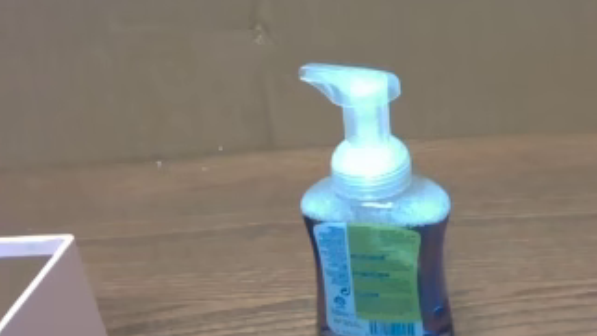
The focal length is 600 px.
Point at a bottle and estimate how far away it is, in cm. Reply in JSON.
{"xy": [373, 208], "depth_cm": 31.2}
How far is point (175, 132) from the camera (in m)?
0.635
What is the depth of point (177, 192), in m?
0.578
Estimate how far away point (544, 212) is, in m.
0.484
